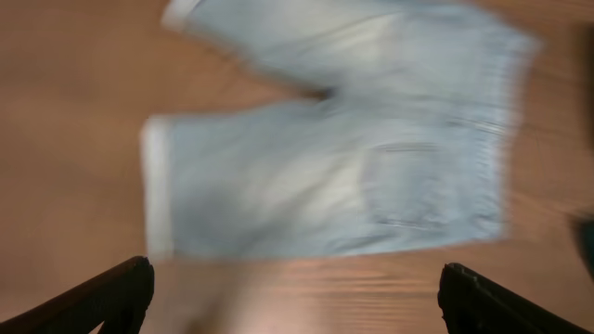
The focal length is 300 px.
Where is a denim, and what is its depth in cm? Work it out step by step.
Position in the image: (362, 172)
Endpoints: (145, 129), (514, 129)
Span in pixels = 514 - 145 = 369 px
Physical span ≈ 58.5 cm
Distance = focal length * physical span / span in pixels = 300 * 58.5 / 369 = 47.6 cm
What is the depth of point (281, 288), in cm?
44.4
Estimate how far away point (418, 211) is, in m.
0.47
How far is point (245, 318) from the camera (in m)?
0.44
